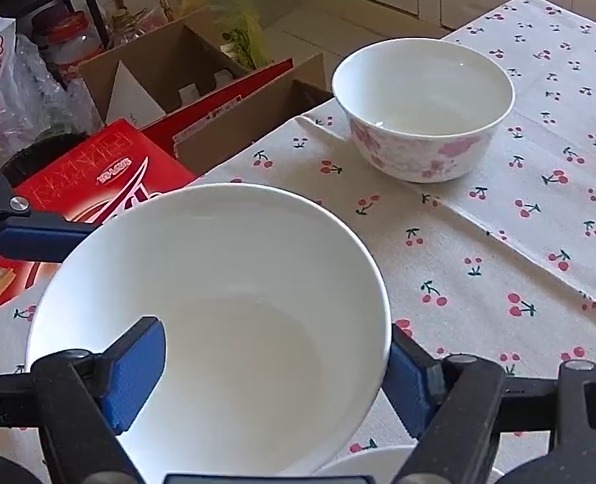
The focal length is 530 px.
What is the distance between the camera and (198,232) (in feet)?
0.557

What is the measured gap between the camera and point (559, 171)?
1.047 ft

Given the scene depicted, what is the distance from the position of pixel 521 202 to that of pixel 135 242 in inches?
9.39

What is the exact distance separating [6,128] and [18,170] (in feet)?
0.321

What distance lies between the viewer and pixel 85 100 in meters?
1.024

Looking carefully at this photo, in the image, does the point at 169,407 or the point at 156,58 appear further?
the point at 156,58

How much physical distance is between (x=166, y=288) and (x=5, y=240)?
0.199 feet

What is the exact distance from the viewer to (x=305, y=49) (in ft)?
5.017

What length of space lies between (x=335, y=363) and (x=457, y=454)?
8.6 centimetres

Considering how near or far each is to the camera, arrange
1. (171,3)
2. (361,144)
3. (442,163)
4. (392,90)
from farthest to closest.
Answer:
1. (171,3)
2. (392,90)
3. (361,144)
4. (442,163)

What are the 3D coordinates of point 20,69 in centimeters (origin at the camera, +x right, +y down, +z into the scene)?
(-59.5, -36.6, 99.6)

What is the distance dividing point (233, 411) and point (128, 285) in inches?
2.06

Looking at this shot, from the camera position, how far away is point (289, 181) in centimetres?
34.5

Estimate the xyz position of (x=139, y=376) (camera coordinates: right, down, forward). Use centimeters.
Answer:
(-3.6, 3.1, 11.7)

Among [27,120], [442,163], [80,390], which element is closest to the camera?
[80,390]

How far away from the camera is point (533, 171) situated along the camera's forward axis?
0.323 m

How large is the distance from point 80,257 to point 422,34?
1.425 meters

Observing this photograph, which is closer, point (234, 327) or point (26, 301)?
point (234, 327)

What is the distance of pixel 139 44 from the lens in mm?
984

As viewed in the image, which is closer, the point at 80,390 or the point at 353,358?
the point at 80,390

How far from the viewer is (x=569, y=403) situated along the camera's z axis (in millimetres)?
77

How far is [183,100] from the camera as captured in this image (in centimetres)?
111.0

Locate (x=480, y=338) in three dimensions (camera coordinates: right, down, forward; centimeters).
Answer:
(9.2, 4.9, 25.7)
